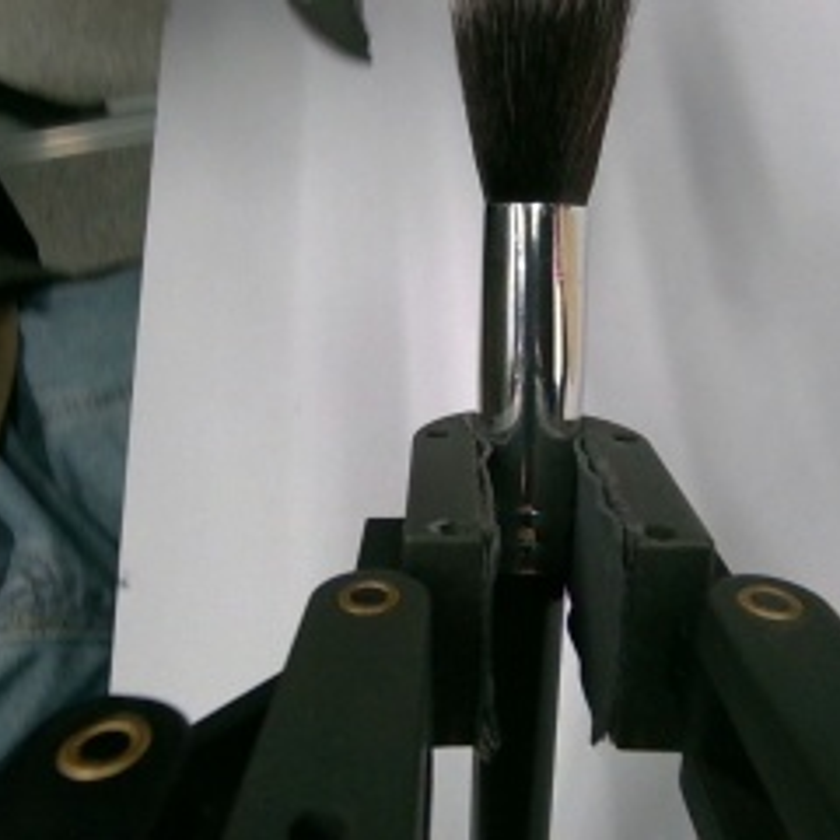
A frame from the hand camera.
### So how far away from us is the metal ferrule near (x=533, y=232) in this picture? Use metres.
approximately 0.089 metres

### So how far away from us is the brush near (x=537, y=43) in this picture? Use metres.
approximately 0.081 metres

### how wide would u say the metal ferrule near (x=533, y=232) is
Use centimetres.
approximately 1.2 centimetres

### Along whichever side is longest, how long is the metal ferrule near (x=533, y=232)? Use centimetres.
approximately 4.3 centimetres

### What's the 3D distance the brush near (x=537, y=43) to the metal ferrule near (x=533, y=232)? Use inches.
approximately 0.8 inches

